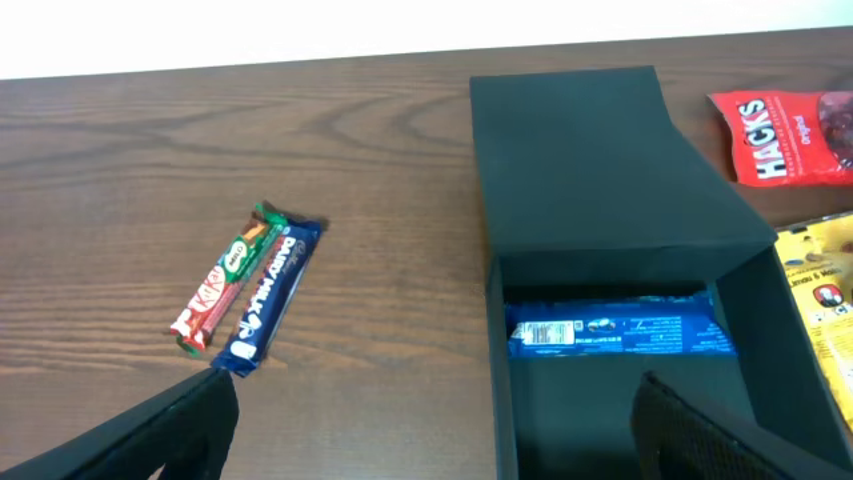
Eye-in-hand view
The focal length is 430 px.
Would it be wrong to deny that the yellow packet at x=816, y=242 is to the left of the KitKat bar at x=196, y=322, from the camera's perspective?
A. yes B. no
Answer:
B.
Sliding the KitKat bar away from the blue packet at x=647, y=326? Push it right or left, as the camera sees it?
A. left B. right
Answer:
A.
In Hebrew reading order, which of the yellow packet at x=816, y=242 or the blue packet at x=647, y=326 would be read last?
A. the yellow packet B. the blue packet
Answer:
B.
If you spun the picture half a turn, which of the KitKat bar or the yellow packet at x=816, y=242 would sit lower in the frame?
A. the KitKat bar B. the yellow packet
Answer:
B.
